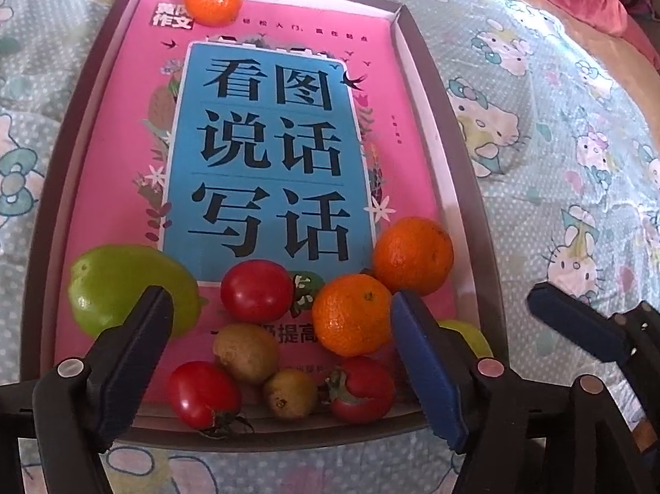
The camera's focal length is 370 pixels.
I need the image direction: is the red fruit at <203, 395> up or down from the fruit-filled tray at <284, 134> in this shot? down
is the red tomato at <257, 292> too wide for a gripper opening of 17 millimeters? yes
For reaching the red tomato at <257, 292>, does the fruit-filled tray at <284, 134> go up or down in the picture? down
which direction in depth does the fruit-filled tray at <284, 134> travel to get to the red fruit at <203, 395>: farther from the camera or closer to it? closer
